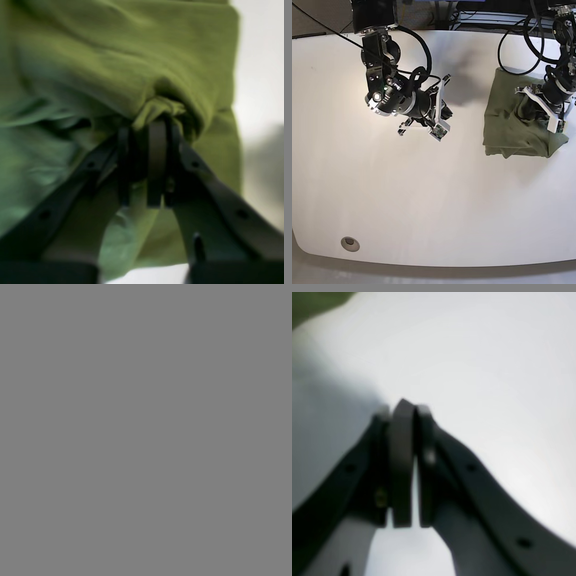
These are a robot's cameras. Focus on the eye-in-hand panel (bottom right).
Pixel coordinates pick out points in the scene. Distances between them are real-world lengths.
Q: distance between the spot at pixel (463, 415) and the spot at pixel (567, 502)?
about 81 millimeters
Need depth of the spot at pixel (567, 502) from the camera.
about 179 millimeters
Depth estimate for the spot at pixel (419, 341), please.
about 185 millimeters
